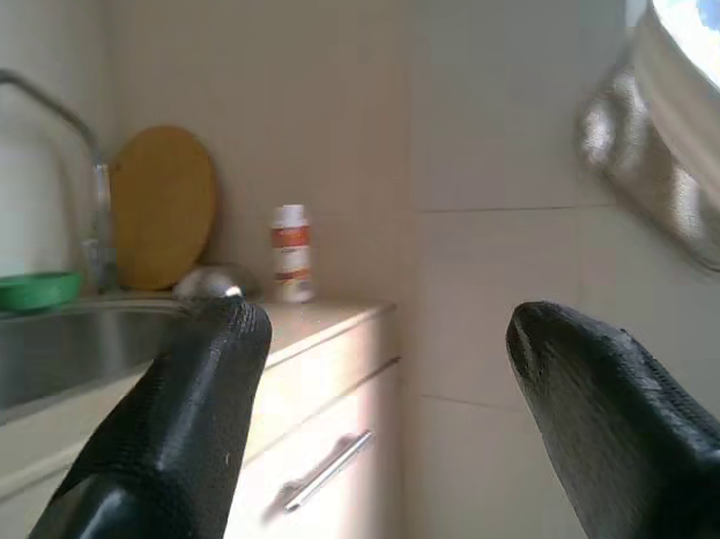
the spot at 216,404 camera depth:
0.069 m
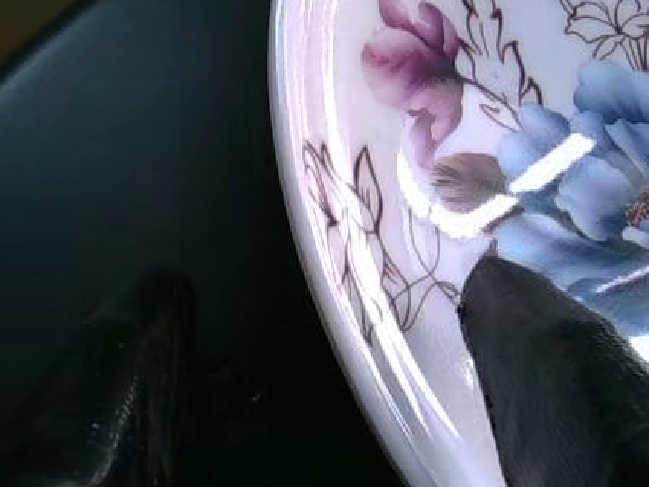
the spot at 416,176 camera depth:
0.120 m
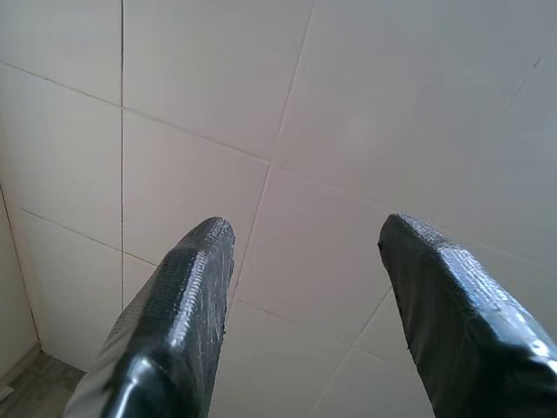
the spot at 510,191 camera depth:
0.335 m
